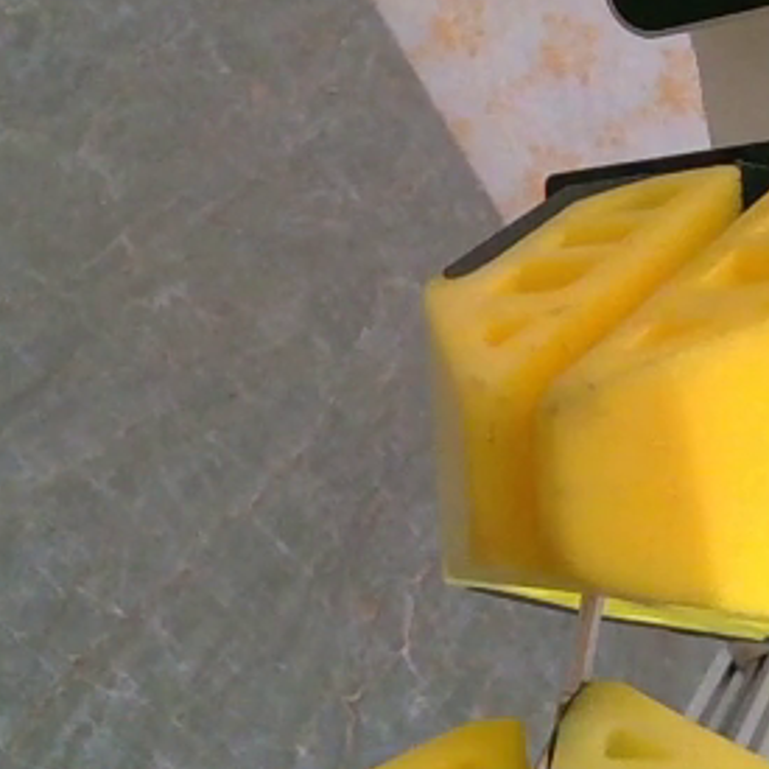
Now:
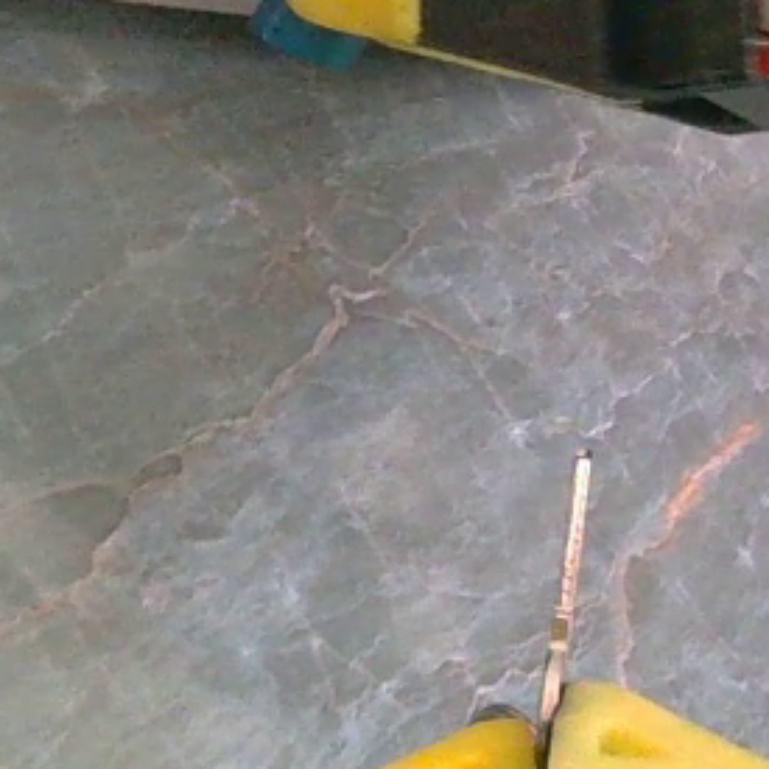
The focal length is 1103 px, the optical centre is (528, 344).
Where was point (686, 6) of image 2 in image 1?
moved
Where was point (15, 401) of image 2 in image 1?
out of view
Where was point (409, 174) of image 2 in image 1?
out of view
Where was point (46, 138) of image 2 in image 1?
out of view
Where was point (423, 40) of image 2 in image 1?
moved
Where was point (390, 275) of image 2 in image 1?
out of view
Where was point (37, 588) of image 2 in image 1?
out of view
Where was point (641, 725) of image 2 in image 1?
on the gripper
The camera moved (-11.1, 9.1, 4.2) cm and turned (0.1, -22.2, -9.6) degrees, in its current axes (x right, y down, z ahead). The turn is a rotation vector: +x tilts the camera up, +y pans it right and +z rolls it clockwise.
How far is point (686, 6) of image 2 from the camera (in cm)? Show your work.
Same point in image 1: it moved, so can't triangulate
Depth ≈ 16.0 cm
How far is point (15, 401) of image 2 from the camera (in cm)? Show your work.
Same point in image 1: out of view, so can't triangulate
Depth ≈ 19.3 cm
